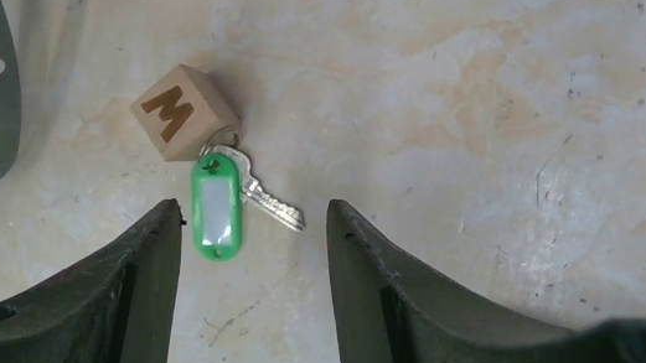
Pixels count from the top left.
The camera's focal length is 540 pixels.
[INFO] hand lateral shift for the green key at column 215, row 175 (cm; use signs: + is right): -2.0
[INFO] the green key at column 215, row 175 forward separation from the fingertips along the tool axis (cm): 6.1
